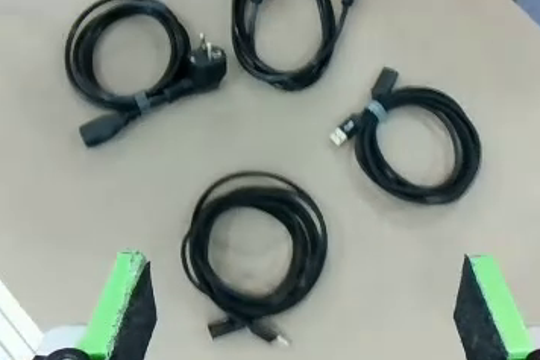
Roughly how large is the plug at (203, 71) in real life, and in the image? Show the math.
Actual size ≈ 4.6 cm
Edge pixels: (195, 89), (217, 46)
Apparent size = √((217 - 195)² + (89 - 46)²) = 48 px
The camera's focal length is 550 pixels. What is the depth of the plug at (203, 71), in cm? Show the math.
Depth = focal length × actual size / apparent size = 550 × 4.6 / 48 = 52.7 cm
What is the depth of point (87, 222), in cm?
49.0
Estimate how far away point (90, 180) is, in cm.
50.1
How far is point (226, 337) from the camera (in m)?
0.468
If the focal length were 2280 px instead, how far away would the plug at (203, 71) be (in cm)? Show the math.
Depth = focal length × actual size / apparent size = 2280 × 4.6 / 48 = 218.5 cm
